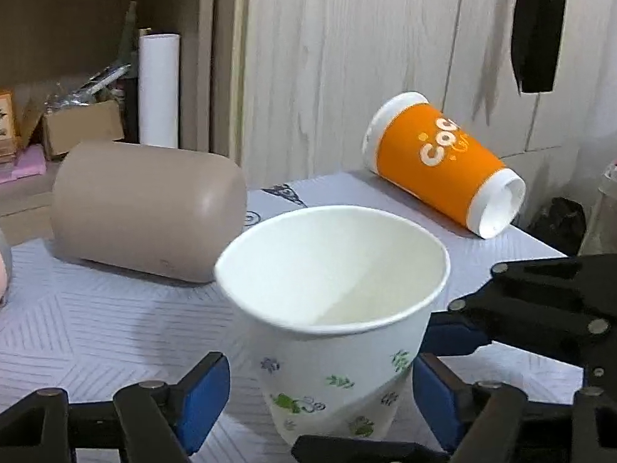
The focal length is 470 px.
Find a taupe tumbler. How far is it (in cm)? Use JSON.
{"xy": [148, 220], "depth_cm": 24.2}
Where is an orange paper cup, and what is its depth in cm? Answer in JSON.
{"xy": [436, 164], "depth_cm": 36.9}
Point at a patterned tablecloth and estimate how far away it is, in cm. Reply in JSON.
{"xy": [92, 324], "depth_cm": 23.3}
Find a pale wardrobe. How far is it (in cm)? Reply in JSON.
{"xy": [361, 22], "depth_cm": 59.7}
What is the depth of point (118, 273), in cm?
27.5
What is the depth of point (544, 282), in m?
0.172
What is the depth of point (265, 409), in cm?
20.2
